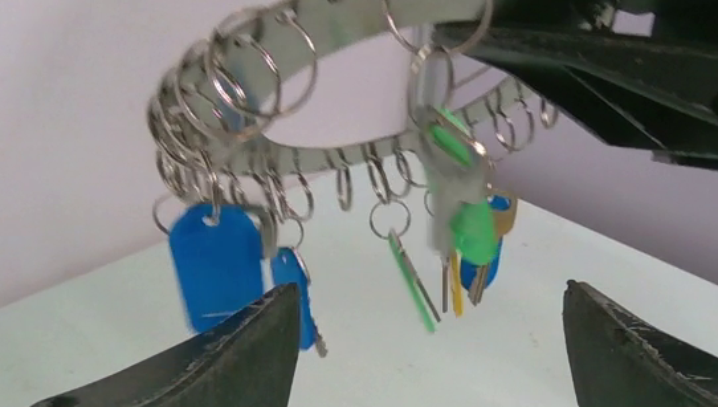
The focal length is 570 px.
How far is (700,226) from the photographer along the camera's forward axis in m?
0.719

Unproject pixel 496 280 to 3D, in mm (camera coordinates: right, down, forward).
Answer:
(168, 94, 677)

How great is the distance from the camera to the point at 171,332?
59.8 centimetres

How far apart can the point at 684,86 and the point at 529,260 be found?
2.008 ft

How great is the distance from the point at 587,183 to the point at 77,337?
676 mm

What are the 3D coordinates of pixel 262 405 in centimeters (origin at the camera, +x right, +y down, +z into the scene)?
(-1.9, 4.1, 11.8)

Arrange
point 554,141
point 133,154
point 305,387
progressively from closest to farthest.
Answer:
point 305,387
point 133,154
point 554,141

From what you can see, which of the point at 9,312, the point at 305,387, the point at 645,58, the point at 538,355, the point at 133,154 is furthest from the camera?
the point at 133,154

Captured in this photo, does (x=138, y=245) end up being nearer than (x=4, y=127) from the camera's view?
No

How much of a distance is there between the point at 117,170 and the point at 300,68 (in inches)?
23.61

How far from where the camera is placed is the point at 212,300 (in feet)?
0.519

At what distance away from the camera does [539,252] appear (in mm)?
731

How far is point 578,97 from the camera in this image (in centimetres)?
16.7

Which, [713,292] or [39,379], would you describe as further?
[713,292]

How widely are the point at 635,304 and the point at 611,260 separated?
0.298 ft

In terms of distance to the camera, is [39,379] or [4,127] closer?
[39,379]

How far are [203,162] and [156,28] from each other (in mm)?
554

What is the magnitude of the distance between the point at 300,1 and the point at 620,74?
3.10 inches

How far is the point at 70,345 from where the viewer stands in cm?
58.4

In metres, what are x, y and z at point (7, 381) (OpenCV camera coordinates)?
(-0.309, 0.159, 0.545)

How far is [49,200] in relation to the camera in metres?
0.634

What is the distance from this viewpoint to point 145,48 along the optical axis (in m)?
0.642

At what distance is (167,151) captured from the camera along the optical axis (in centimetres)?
14.9
